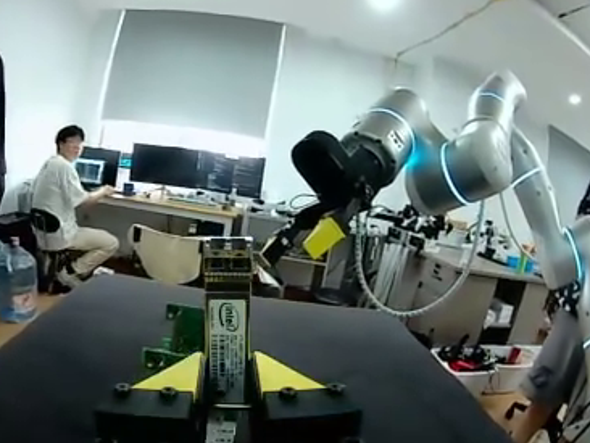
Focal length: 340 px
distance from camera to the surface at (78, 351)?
I'd estimate 0.36 m.
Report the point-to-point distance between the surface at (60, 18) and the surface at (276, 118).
approx 2.24 m
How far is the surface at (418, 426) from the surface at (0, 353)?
Around 0.54 m, point to point.
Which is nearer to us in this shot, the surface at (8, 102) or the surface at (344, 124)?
The surface at (8, 102), it seems.
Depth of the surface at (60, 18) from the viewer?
I'd estimate 2.06 m.
